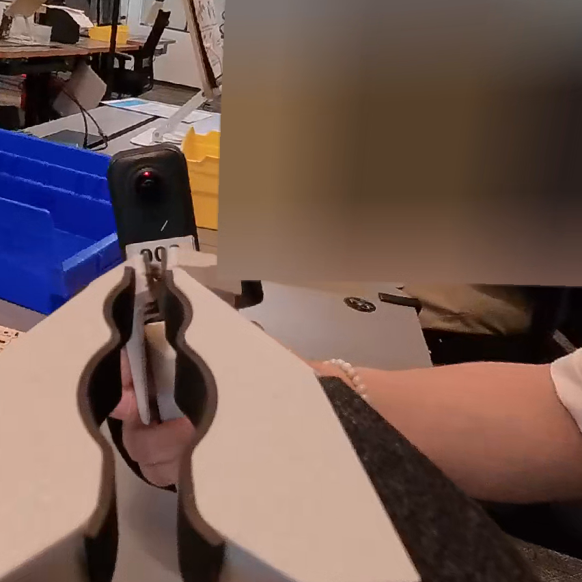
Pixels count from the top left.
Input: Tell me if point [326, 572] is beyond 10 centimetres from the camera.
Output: No
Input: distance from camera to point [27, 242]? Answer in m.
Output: 0.43 metres
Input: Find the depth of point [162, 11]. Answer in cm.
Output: 463 centimetres
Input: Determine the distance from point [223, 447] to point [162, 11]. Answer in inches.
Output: 206 inches
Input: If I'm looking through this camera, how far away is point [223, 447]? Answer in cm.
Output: 8 centimetres
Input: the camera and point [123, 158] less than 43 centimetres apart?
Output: Yes
